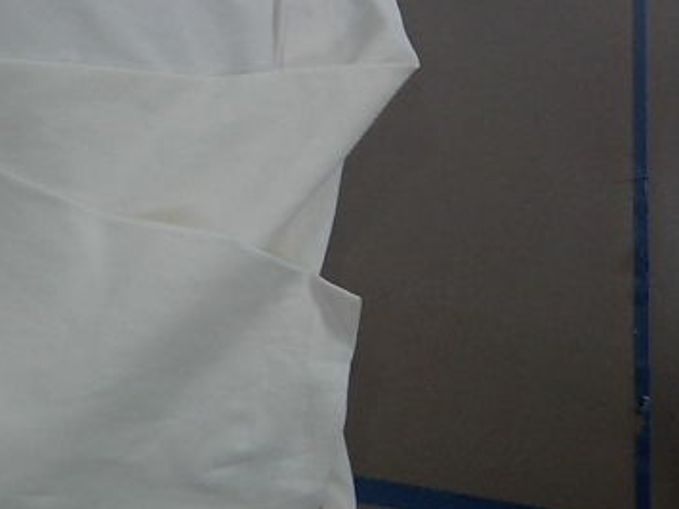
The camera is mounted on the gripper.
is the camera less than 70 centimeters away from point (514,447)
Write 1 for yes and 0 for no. 1
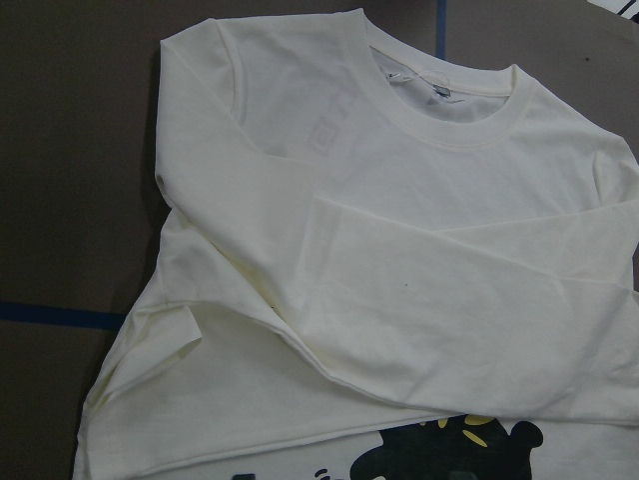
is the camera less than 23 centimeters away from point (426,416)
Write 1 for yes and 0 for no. 0
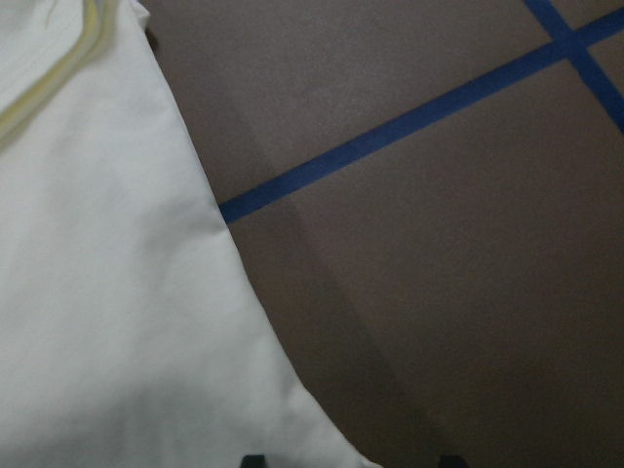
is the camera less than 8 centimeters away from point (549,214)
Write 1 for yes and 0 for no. 0
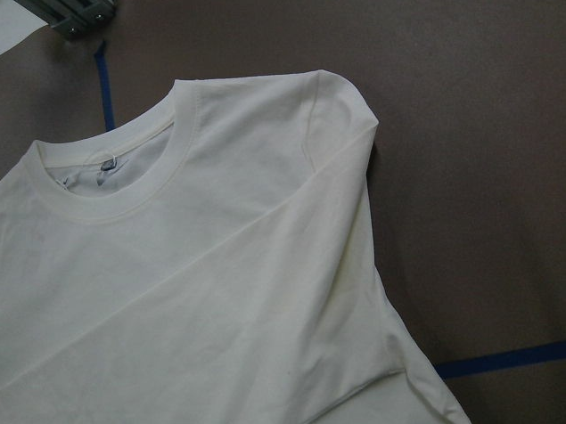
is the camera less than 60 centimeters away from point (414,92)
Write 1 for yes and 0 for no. 1
